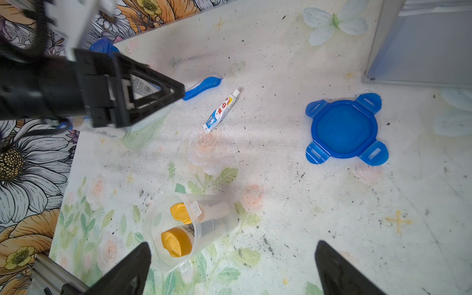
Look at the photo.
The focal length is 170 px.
<question>Gripper aimed at the small printed tube at (218,115), within 0.013 meters? Reply YES or NO.</question>
<answer>NO</answer>
<question>How far ahead of the fingertips is the small printed tube at (218,115), measured along the gripper's pointing direction? Round it.</question>
<answer>0.28 meters.</answer>
